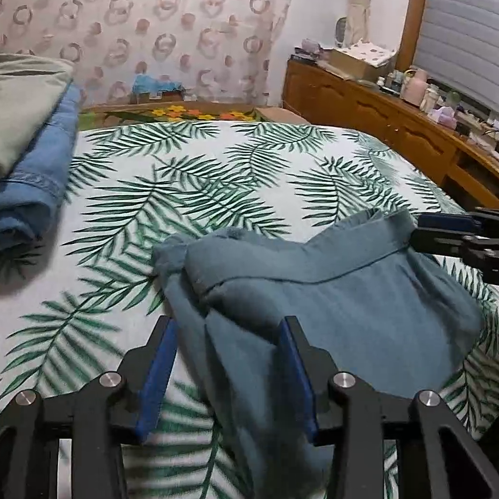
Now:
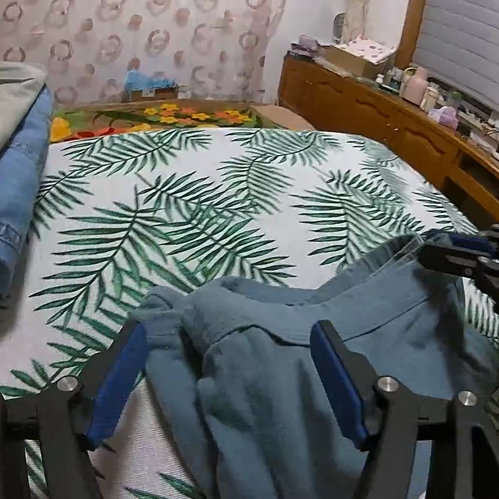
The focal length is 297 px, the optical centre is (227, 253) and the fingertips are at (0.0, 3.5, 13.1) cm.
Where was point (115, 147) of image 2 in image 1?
[133, 135]
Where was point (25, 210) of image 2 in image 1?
[64, 172]
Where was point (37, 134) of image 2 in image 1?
[70, 116]
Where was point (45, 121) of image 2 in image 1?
[75, 107]
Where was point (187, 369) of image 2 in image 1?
[199, 290]
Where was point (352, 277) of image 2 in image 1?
[337, 230]
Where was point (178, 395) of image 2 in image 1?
[191, 309]
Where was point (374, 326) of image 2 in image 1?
[355, 267]
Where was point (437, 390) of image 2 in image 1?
[418, 323]
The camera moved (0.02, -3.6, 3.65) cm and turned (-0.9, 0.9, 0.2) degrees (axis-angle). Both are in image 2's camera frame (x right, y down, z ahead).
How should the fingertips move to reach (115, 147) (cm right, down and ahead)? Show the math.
Same point in image 1: (133, 135)
Lens distortion: too large to triangulate
Depth ≈ 29.7 cm
Right of the camera ≈ -12.4 cm
Down from the camera ≈ -11.7 cm
Offset = (right, down, depth) - fingertips = (-12.4, -11.7, 29.7) - (0.0, 3.5, 13.1) = (-12.4, -15.2, 16.6) cm
Would the fingertips close on that exact spot? no
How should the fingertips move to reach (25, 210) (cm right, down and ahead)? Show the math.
Same point in image 1: (64, 172)
Lens distortion: too large to triangulate
Depth ≈ 15.3 cm
Right of the camera ≈ -12.6 cm
Down from the camera ≈ -2.7 cm
Offset = (right, down, depth) - fingertips = (-12.6, -2.7, 15.3) - (0.0, 3.5, 13.1) = (-12.6, -6.2, 2.2) cm
Would the fingertips close on that exact spot? no
